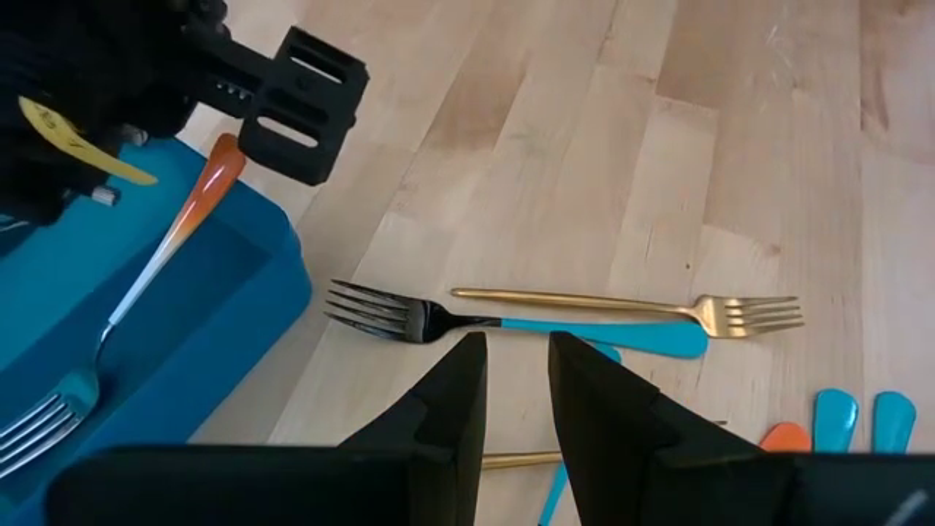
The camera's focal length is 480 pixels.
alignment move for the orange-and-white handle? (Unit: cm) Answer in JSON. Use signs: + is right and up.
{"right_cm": -12.8, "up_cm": 2.6}

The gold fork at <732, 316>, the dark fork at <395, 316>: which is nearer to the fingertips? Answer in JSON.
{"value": "dark fork"}

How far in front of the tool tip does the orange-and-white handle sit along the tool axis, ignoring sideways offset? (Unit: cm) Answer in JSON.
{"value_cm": 13.1}

